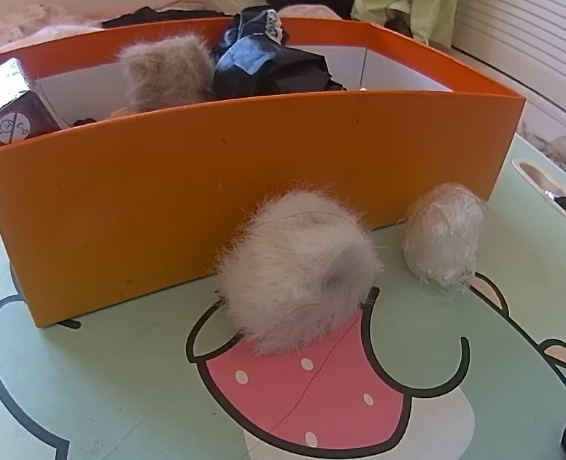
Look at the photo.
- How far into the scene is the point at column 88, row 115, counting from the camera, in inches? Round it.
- 8 inches
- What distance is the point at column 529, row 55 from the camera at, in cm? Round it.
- 87 centimetres
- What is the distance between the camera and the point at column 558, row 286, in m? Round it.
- 0.20 metres
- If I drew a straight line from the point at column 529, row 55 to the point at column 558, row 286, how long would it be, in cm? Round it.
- 90 centimetres
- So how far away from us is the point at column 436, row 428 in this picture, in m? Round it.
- 0.13 metres
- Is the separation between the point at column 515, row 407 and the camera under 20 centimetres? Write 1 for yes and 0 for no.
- 1
